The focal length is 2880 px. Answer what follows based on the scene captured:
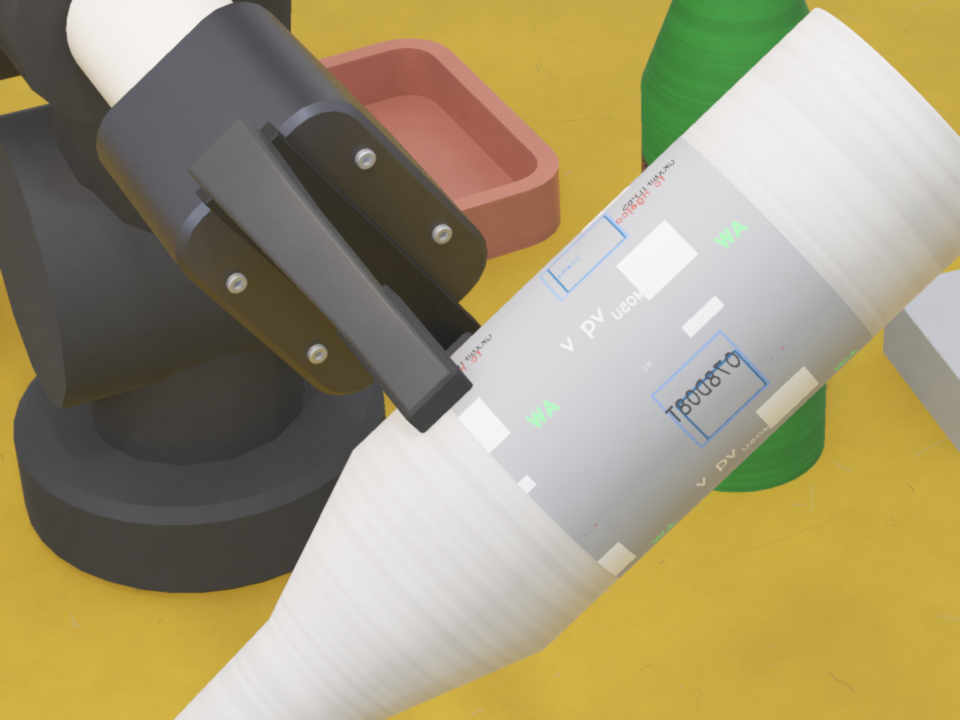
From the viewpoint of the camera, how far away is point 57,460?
3.010ft

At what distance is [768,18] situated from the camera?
856 mm

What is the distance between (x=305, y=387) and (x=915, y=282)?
0.370 metres

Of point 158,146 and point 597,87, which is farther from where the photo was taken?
point 597,87

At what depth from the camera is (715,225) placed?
0.594 m

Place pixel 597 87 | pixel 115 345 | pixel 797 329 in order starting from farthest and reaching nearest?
pixel 597 87, pixel 115 345, pixel 797 329

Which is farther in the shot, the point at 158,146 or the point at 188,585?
the point at 188,585

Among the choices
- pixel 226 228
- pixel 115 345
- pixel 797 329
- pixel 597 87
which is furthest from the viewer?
pixel 597 87

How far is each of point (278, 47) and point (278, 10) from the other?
0.417ft

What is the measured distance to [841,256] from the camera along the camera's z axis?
593 millimetres

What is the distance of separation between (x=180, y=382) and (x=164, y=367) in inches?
0.54

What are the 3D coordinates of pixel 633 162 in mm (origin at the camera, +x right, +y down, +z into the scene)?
(60, -77, 1115)

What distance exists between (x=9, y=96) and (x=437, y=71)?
0.180m

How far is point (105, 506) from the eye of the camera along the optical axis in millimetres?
900

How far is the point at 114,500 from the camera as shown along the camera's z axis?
2.950 feet

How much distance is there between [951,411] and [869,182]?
0.376 m

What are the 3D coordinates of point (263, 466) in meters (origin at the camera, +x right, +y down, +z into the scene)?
(-0.069, 0.034, 0.910)

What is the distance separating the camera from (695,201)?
0.597 m

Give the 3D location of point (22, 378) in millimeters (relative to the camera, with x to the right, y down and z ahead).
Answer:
(-162, 7, 1016)

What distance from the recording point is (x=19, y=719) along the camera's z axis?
87.1 centimetres

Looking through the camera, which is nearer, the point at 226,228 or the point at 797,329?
the point at 797,329

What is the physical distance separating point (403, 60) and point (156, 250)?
31.5 cm

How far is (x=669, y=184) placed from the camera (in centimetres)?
60.4
